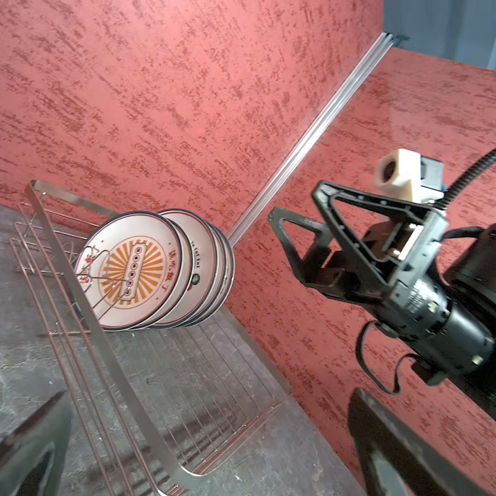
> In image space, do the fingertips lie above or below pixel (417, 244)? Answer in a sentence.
In the picture, the fingertips are below pixel (417, 244).
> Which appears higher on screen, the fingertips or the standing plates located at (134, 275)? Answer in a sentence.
In the picture, the standing plates located at (134, 275) appears higher than the fingertips.
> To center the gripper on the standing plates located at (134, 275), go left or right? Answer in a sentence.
For alignment with the standing plates located at (134, 275), the direction of travel is left.
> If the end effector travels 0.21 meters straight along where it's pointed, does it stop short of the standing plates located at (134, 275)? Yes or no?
Yes.
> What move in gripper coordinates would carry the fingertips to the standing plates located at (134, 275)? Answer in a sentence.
Measured from the fingertips in the tool frame, the standing plates located at (134, 275) lies 0.110 meters to the left, 0.136 meters down and 0.296 meters forward.
